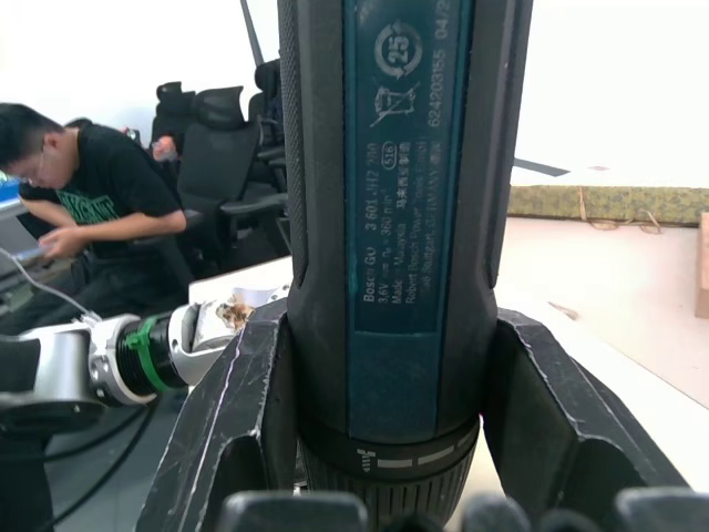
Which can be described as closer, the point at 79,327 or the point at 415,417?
the point at 415,417

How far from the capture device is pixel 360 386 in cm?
7.1

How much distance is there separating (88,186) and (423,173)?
1483 mm

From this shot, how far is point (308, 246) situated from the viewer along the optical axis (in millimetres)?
67

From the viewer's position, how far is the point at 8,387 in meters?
0.28

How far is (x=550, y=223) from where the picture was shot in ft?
2.17

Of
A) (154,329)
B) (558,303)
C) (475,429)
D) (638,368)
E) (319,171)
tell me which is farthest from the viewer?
(558,303)

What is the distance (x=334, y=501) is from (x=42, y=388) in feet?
1.06

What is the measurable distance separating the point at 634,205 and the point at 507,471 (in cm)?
66.3

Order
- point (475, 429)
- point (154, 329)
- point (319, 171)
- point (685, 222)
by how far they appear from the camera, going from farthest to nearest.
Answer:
point (685, 222) > point (154, 329) > point (475, 429) > point (319, 171)

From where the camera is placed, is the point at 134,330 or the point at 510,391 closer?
the point at 510,391

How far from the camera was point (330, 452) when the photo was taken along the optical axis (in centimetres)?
7.8

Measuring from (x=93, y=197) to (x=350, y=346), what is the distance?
1481 millimetres

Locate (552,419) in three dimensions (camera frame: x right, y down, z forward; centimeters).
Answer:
(2.7, 2.2, 6.0)

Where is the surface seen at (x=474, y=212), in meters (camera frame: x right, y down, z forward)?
(0.017, -0.007, 0.062)

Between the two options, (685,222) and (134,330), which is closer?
(134,330)

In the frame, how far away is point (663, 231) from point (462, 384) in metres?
0.65

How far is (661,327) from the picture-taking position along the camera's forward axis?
410 mm

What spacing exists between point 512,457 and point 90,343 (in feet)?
1.07

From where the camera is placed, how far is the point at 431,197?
2.39 inches

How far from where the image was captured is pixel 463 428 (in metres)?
0.08

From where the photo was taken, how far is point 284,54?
62 mm

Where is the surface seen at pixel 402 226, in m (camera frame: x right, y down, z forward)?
(0.007, -0.005, 0.062)
